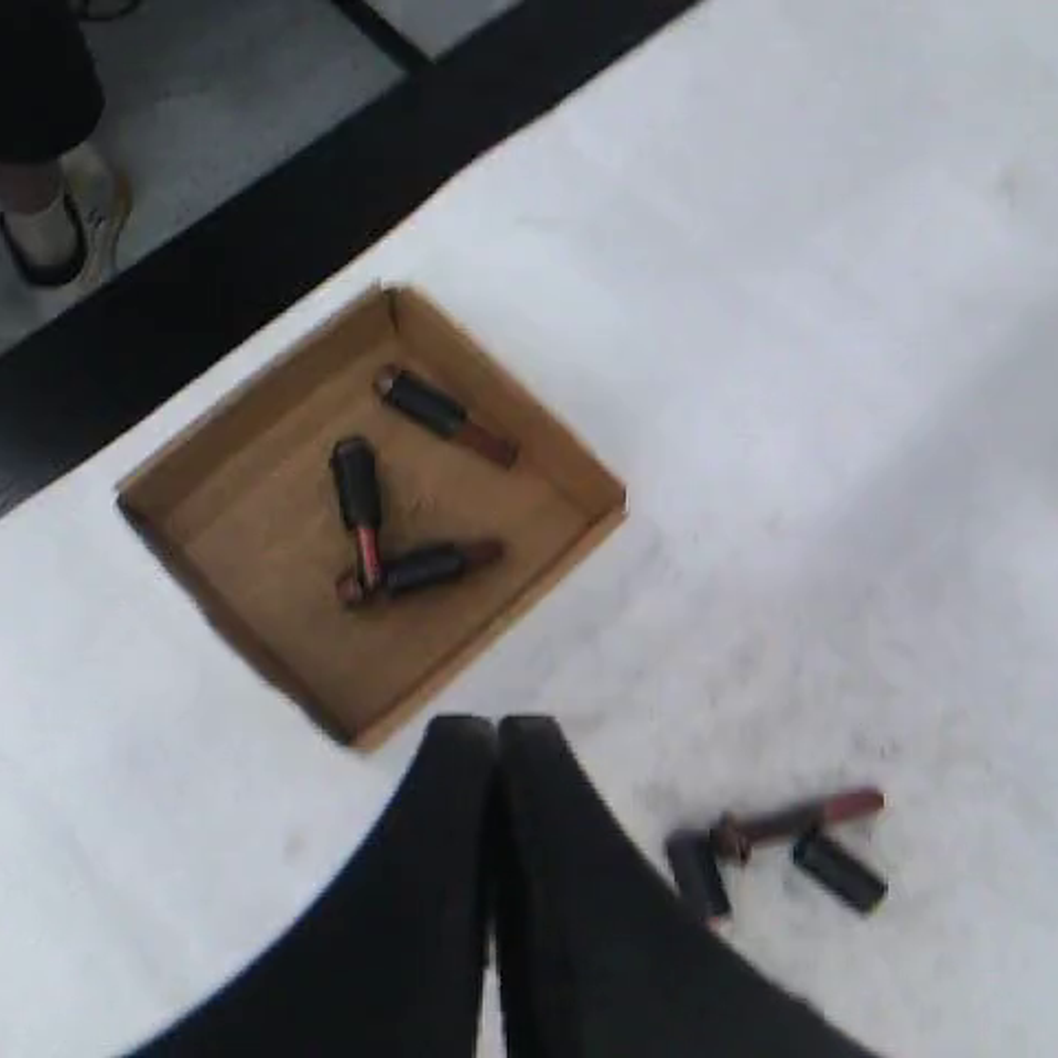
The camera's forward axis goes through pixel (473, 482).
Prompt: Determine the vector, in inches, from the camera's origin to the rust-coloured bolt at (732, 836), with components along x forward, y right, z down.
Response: 17.2, 4.1, 5.6

